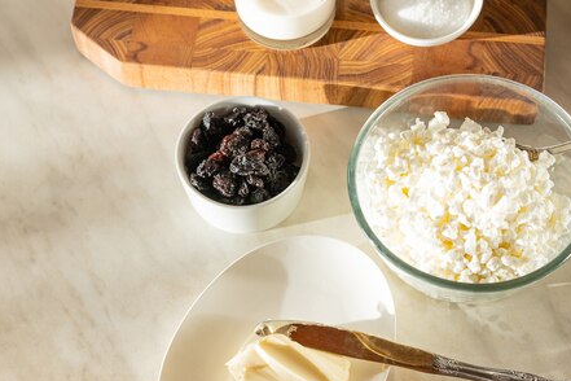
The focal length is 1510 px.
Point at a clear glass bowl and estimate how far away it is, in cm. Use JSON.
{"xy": [486, 112], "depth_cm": 93.4}
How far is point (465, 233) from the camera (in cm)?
85.7
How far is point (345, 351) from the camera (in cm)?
86.4
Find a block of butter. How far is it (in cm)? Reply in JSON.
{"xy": [289, 375], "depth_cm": 86.3}
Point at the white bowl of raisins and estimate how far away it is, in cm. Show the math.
Location: (244, 163)
Edge pixels: (240, 97), (246, 231)
Apparent size = √((246 − 240)² + (231 − 97)²) = 134 px
Real size ≈ 8.0 cm
Distance from the camera = focal length × real size / apparent size = 1510 × 8.0 / 134 = 90.1 cm
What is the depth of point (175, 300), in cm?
93.5
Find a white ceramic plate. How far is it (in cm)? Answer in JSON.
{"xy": [223, 332], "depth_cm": 90.9}
